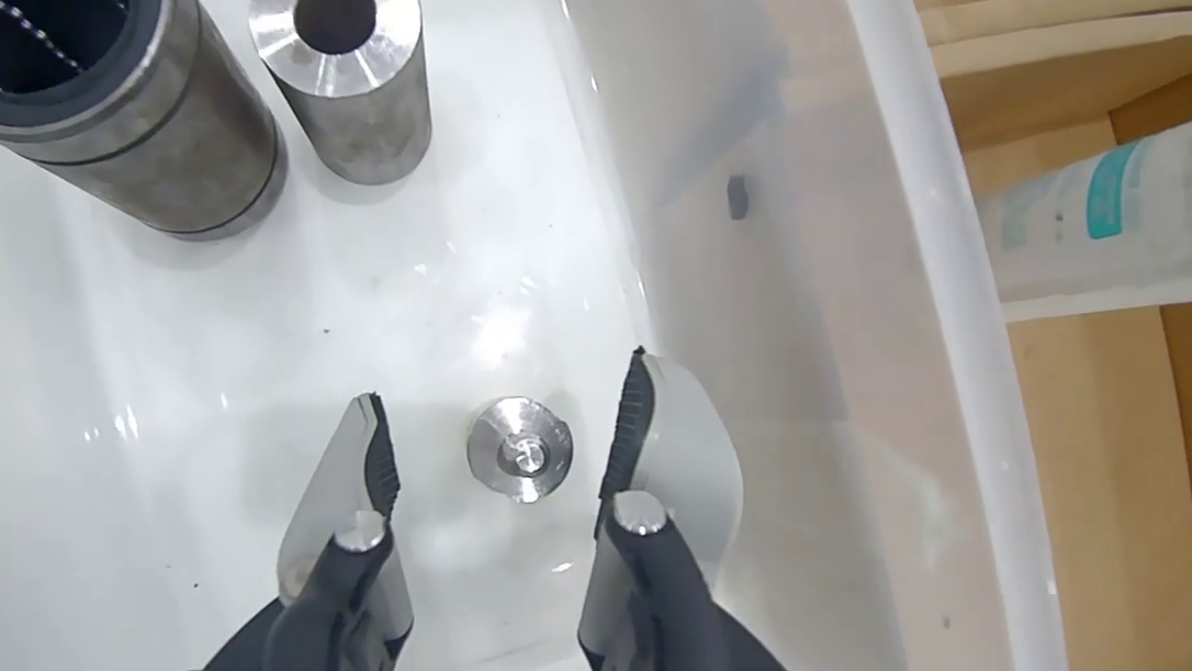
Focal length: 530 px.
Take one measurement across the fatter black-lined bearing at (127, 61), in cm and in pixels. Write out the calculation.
Real size ≈ 4.7 cm
Edges: (0, 143), (204, 13)
Apparent size = √((204 - 0)² + (143 - 13)²) = 242 px
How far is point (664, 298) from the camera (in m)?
0.17
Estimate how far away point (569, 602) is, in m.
0.17
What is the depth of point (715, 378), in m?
0.15
